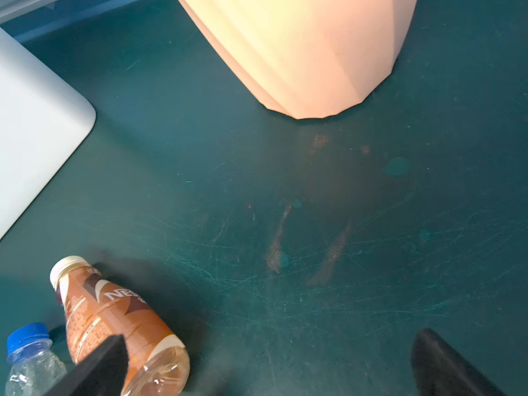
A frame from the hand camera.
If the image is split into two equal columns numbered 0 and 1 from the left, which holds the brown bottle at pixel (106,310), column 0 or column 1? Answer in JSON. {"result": "column 0"}
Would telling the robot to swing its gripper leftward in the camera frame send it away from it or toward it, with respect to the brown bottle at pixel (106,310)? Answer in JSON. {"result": "toward it"}
